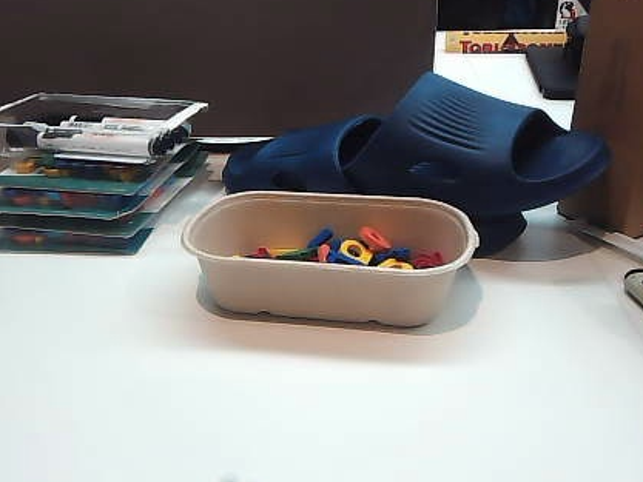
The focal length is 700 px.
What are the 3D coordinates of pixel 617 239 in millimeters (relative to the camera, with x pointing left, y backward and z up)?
(-224, -540, 1)

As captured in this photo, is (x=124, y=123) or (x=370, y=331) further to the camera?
(x=124, y=123)

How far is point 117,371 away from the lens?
407 mm

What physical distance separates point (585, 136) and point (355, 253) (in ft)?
0.649

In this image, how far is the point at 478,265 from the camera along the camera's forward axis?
52.0 cm

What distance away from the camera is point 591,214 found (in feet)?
1.866

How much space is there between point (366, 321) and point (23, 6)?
487mm

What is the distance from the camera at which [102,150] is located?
57.1 centimetres

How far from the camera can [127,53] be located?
697mm

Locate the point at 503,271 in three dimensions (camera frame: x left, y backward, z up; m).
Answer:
(-0.131, -0.509, -0.022)

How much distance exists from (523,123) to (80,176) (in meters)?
0.353

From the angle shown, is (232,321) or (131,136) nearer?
(232,321)

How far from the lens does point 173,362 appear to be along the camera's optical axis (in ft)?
1.358

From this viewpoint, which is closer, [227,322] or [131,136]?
[227,322]

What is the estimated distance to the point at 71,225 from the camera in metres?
0.550

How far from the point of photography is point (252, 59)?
0.697 m

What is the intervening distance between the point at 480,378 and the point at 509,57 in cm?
88.2
